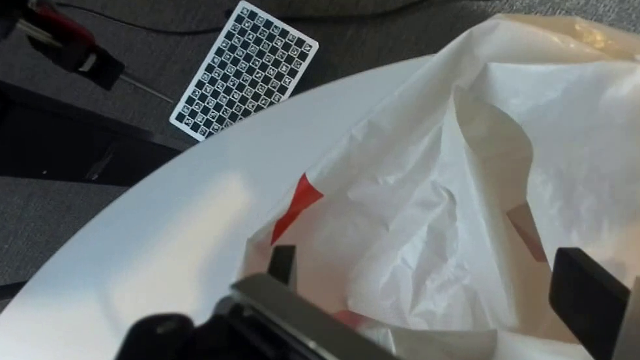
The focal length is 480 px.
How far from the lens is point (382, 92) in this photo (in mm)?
307

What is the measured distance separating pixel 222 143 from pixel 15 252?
1.08 meters

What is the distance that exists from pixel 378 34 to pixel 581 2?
427 millimetres

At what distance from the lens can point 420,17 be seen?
1.04 metres

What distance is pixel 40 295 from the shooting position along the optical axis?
1.101 ft

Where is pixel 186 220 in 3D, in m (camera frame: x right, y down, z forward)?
(-0.089, 0.028, 0.324)

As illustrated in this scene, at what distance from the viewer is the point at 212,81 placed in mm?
1051

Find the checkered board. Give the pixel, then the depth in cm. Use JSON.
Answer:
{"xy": [246, 70], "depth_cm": 104.1}

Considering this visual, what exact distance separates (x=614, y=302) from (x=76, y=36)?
338mm

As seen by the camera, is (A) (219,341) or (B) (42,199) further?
(B) (42,199)

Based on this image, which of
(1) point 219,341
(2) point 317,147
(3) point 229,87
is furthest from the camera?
(3) point 229,87

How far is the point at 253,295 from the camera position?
10.7cm

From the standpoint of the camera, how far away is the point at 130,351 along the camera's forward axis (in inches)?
3.65

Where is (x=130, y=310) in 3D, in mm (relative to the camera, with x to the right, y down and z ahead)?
(-129, 89, 327)

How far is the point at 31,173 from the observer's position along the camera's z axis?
52.9 cm

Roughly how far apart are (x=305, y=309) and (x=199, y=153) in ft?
0.78

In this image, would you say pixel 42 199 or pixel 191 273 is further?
pixel 42 199

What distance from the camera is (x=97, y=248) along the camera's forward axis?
33.1cm
